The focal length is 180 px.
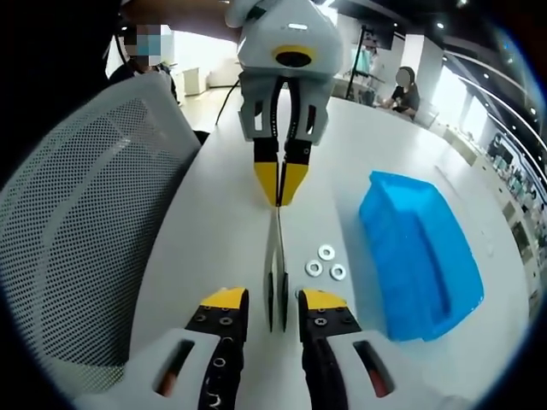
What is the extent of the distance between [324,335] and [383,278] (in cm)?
10.8

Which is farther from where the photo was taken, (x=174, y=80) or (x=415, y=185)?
(x=174, y=80)

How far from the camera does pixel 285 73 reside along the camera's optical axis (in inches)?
4.52

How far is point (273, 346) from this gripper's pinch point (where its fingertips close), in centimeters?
4.4

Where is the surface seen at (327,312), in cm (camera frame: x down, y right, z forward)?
(5.3, 2.7, 7.9)

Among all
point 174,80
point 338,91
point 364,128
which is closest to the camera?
point 364,128

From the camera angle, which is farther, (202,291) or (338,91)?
(338,91)

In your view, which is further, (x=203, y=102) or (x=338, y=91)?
(x=203, y=102)

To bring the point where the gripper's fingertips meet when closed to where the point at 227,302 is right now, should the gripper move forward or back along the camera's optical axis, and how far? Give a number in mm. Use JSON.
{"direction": "back", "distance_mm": 41}

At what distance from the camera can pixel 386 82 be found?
2.111m

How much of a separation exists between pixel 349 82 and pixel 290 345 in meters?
2.100

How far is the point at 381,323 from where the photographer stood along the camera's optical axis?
0.372ft

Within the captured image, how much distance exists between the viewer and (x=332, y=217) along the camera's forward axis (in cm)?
19.0

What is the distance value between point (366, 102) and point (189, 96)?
11.327 ft

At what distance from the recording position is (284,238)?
0.549ft

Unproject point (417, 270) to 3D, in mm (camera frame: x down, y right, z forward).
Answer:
(67, 155, 145)

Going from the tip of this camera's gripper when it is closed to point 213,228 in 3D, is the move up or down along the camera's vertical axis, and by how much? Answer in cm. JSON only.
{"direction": "up", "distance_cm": 4.3}

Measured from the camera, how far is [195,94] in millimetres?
3108

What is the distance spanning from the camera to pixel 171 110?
204mm

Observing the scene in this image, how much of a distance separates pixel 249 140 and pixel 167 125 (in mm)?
156

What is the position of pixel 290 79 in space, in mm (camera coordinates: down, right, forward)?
(-112, 13, 127)

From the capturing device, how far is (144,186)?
17.7 centimetres

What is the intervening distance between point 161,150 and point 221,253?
168 mm

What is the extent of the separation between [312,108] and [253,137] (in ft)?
0.189

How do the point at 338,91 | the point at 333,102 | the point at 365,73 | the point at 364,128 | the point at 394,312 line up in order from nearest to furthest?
the point at 394,312, the point at 364,128, the point at 333,102, the point at 365,73, the point at 338,91

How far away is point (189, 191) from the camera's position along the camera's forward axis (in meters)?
0.199

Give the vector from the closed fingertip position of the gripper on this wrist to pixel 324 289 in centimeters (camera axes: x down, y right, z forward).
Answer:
(0.5, 3.7, 1.1)
